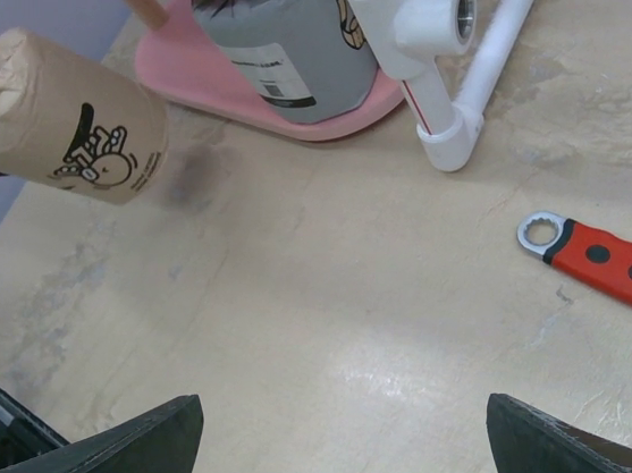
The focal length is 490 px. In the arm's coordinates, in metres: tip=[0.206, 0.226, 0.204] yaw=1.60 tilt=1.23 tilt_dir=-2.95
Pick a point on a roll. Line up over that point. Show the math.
Roll: at (73, 135)
Going straight down, the gripper lands at: (473, 460)
Error right in the image ≈ -0.226 m
Error up in the image ≈ 0.217 m
Image right, in the arm's axes = (cos(yaw), sin(yaw)) = (cos(1.60), sin(1.60)) = (-0.029, 1.000)
Image up, in the arm's axes = (-sin(yaw), cos(yaw)) = (-1.000, -0.029)
Move = error right × image right + error up × image up = -0.226 × (-0.029, 1.000) + 0.217 × (-1.000, -0.029) = (-0.210, -0.232) m
Goal = tip + move = (0.206, 0.226) + (-0.210, -0.232) = (-0.004, -0.006) m
Length of the move = √((-0.210)² + (-0.232)²) = 0.313 m
Lined up before moving (within 0.02 m)? 0.313 ≥ 0.02, so no
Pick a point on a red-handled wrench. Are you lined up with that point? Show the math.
Red-handled wrench: at (611, 263)
Going straight down, the gripper lands at: (473, 460)
Error right in the image ≈ 0.101 m
Error up in the image ≈ 0.106 m
Image right, in the arm's axes = (cos(yaw), sin(yaw)) = (cos(1.60), sin(1.60)) = (-0.029, 1.000)
Image up, in the arm's axes = (-sin(yaw), cos(yaw)) = (-1.000, -0.029)
Move = error right × image right + error up × image up = 0.101 × (-0.029, 1.000) + 0.106 × (-1.000, -0.029) = (-0.109, 0.098) m
Goal = tip + move = (0.206, 0.226) + (-0.109, 0.098) = (0.097, 0.324) m
Length of the move = √((-0.109)² + 0.098²) = 0.147 m
Lined up (within 0.02 m)? 0.147 ≥ 0.02, so no
